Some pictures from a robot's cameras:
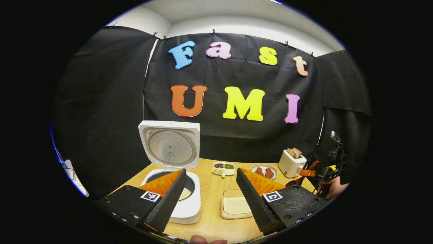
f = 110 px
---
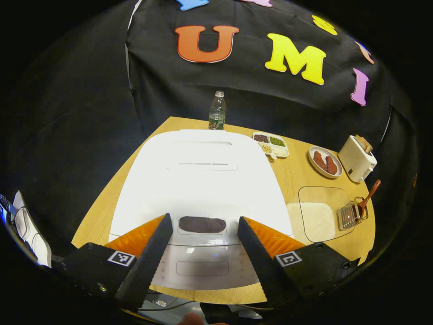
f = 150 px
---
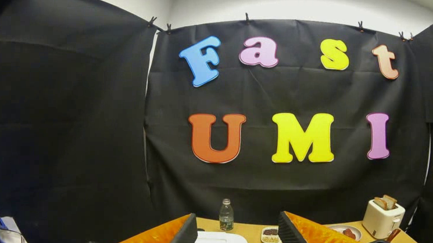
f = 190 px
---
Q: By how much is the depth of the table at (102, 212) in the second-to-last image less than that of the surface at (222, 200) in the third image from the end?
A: 108mm
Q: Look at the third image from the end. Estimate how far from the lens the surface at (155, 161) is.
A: 378mm
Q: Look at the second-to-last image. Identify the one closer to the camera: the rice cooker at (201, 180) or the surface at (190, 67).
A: the rice cooker at (201, 180)
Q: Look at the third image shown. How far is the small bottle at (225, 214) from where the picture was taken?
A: 638mm
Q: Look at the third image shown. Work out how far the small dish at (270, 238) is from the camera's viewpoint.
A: 581mm
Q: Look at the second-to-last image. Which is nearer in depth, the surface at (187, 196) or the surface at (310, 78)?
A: the surface at (187, 196)
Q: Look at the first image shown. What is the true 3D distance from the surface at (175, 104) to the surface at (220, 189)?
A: 762mm
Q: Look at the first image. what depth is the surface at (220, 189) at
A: 461mm
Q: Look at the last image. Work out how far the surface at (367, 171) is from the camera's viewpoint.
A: 708mm
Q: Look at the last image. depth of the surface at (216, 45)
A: 1027mm
